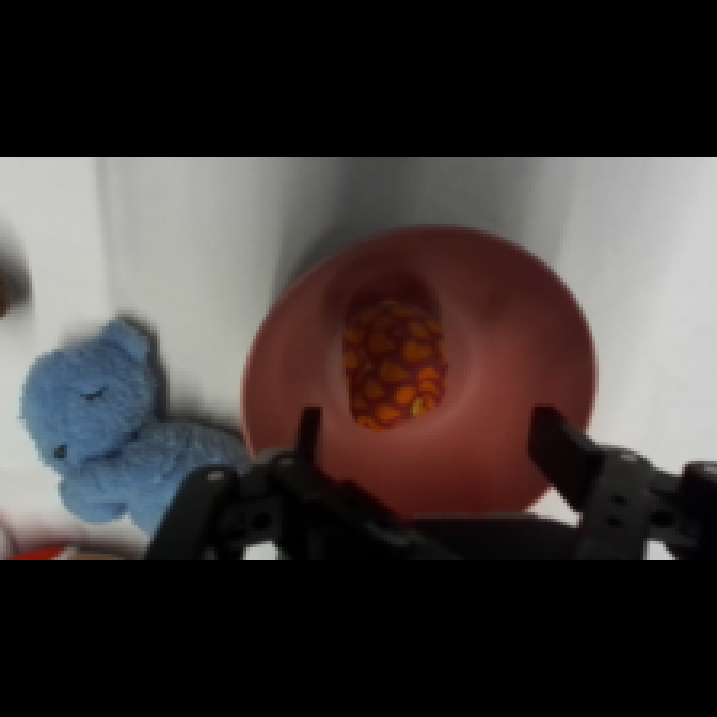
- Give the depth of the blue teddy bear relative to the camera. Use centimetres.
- 19.7 centimetres
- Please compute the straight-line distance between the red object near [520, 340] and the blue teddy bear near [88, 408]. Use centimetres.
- 23.3 centimetres
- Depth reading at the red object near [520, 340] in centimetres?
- 22.0 centimetres
